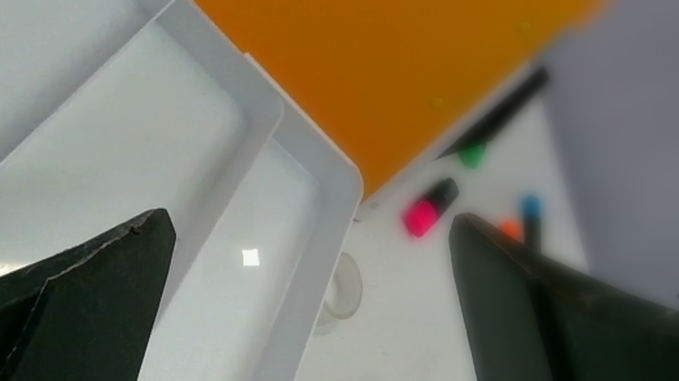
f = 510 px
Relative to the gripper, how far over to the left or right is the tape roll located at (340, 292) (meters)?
0.015 right
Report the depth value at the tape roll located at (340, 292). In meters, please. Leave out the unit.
0.398
